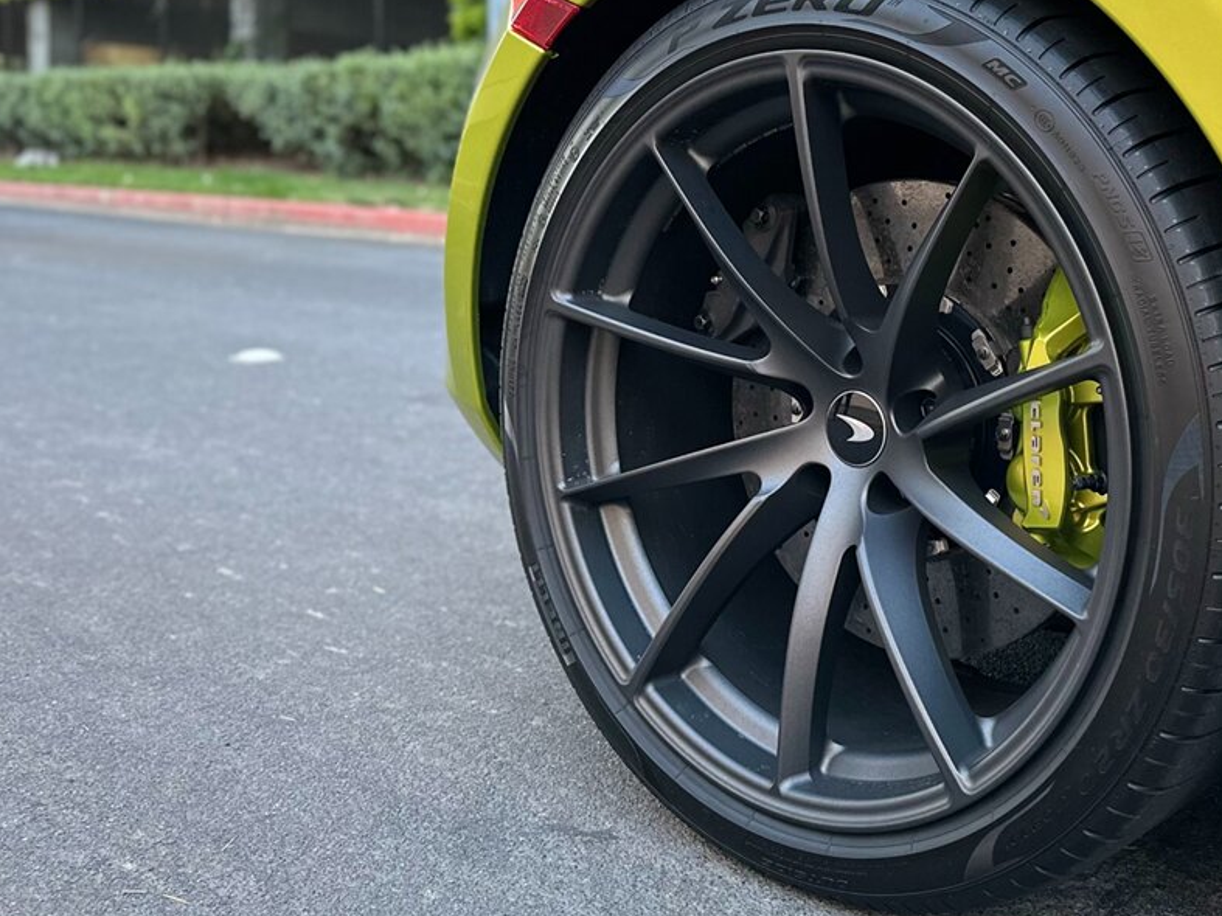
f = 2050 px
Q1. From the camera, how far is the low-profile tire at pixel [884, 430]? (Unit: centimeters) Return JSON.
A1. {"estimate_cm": 146}

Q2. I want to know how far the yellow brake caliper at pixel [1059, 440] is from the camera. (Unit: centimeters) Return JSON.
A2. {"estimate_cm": 147}

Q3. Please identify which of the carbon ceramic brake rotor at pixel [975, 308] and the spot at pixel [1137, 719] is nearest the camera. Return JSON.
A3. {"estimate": "spot at pixel [1137, 719]"}

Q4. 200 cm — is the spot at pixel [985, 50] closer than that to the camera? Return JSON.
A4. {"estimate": true}

